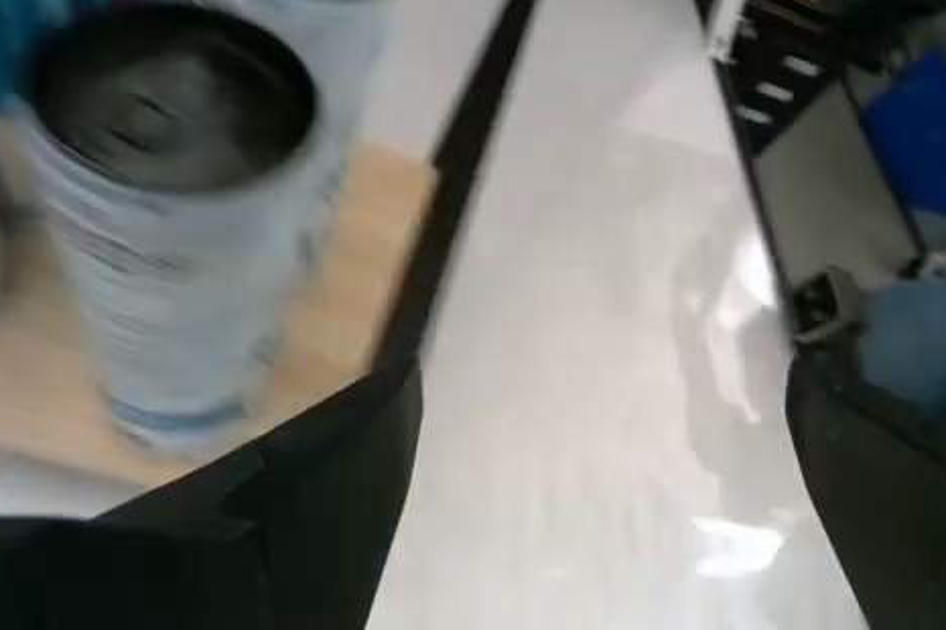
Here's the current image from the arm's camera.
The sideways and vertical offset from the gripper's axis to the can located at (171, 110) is 3.3 in to the left and 1.6 in up.
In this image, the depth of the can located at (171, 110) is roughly 5.1 in.
